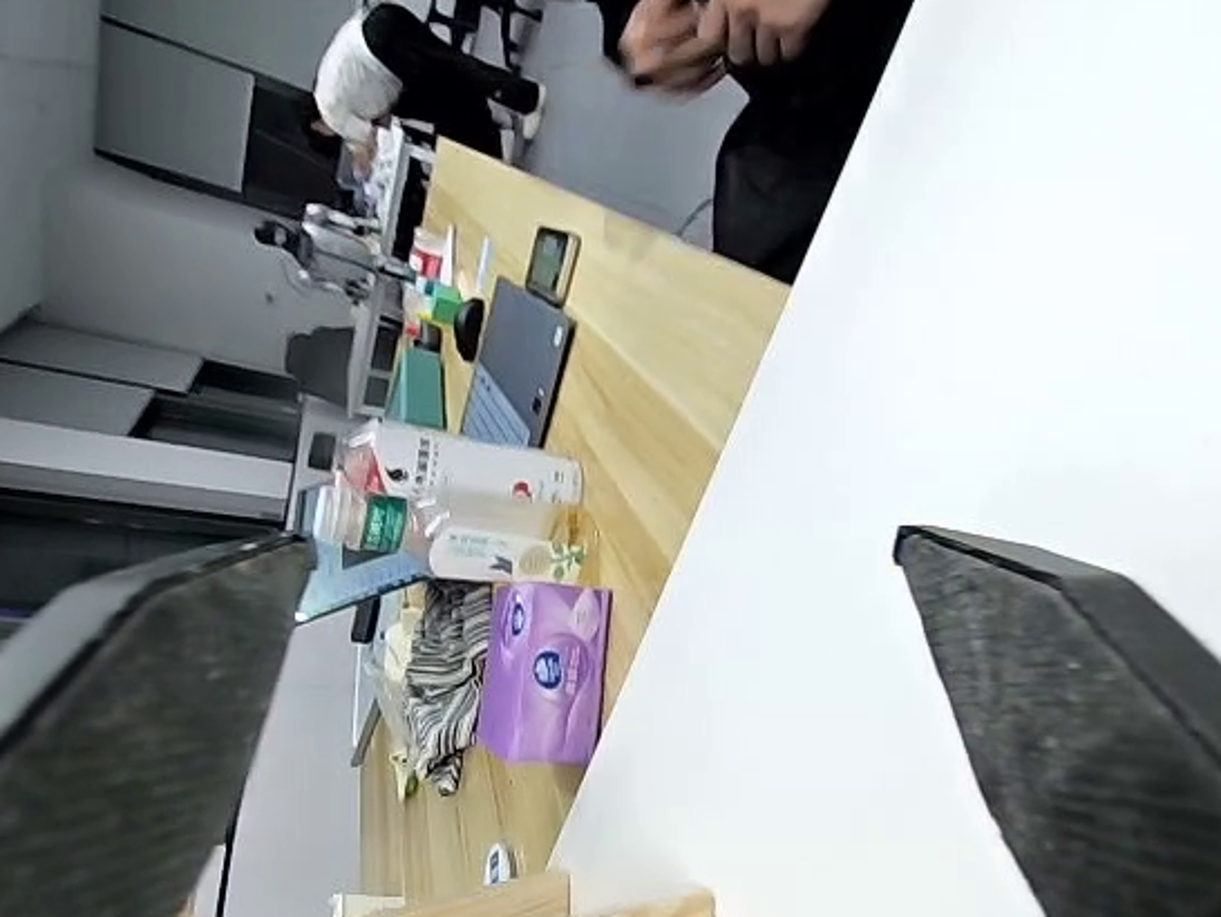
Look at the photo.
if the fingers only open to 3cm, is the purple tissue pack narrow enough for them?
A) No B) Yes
A
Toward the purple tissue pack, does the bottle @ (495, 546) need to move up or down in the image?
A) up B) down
B
